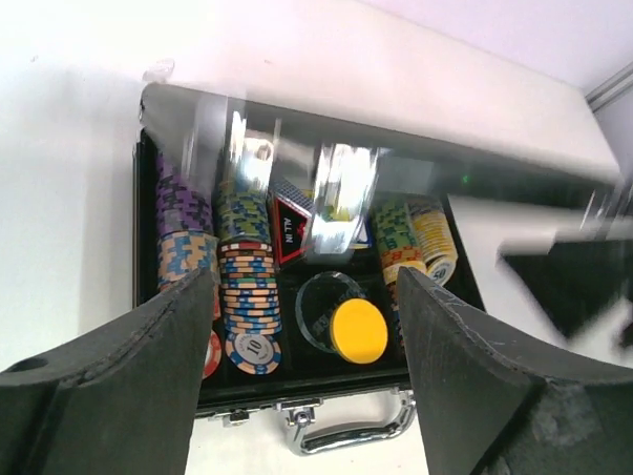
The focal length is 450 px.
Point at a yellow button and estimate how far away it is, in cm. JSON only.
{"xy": [358, 328], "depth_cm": 34.7}
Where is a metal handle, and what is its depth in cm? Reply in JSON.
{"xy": [339, 437], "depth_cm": 32.4}
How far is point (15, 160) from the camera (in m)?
0.317
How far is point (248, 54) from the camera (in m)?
0.477
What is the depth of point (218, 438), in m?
0.295
